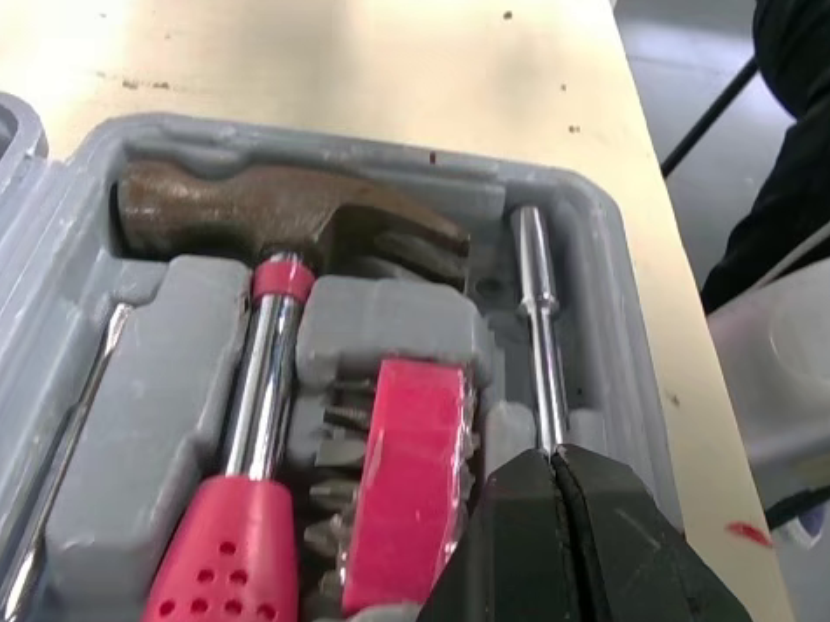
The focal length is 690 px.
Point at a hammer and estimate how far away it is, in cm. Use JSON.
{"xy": [324, 217], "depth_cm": 14.0}
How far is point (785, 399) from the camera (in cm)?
27.8
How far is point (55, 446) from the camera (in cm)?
10.8
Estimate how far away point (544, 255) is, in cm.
15.0
